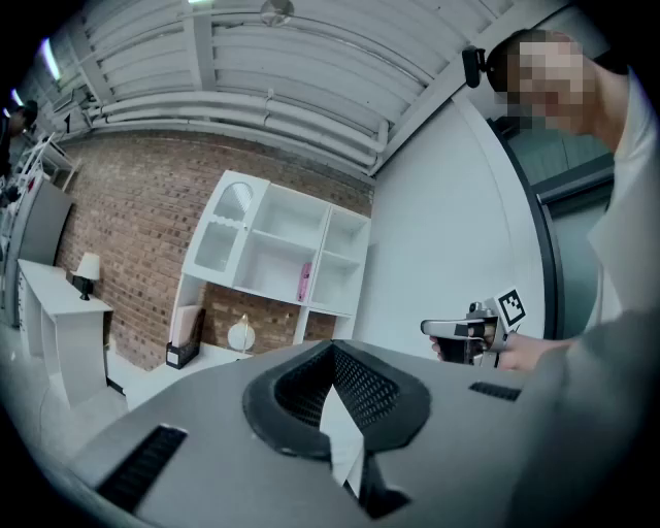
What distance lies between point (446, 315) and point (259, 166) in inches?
67.10

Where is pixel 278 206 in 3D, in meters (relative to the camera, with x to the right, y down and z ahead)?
(-0.386, -0.425, 1.102)

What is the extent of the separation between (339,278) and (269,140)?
1463mm

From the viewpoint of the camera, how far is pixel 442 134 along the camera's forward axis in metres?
0.792

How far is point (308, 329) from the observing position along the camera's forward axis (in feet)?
3.634

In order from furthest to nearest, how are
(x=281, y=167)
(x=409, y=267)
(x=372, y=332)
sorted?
(x=281, y=167)
(x=372, y=332)
(x=409, y=267)

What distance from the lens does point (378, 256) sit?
1.200 meters

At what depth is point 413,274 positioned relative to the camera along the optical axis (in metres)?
0.854

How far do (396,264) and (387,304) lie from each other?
0.276 m

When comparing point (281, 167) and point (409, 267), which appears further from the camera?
point (281, 167)

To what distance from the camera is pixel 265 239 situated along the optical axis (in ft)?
2.953

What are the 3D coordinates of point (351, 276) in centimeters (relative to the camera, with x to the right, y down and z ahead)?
(14.3, 9.5, 106.3)

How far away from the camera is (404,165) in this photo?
3.821 ft

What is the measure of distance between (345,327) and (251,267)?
0.737m

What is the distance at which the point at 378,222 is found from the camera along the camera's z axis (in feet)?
4.361

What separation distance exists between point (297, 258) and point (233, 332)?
2.066 ft

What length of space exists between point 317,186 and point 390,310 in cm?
119.9

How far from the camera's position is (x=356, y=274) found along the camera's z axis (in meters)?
1.008

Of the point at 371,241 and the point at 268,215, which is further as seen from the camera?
the point at 371,241

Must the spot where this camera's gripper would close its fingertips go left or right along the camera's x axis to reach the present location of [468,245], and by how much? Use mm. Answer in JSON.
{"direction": "right", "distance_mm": 631}

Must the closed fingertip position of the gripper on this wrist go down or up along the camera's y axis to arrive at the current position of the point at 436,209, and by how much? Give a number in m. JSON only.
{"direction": "up", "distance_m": 0.370}

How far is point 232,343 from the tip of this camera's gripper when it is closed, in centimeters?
79.0

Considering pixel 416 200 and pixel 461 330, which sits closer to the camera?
pixel 461 330

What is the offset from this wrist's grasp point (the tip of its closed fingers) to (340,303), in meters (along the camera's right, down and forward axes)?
(0.066, 0.236, 0.975)

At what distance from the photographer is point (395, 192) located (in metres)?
1.205

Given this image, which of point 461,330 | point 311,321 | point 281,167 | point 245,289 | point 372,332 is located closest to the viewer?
point 461,330

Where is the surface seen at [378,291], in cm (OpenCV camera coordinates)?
(35.0, 20.4, 108.6)
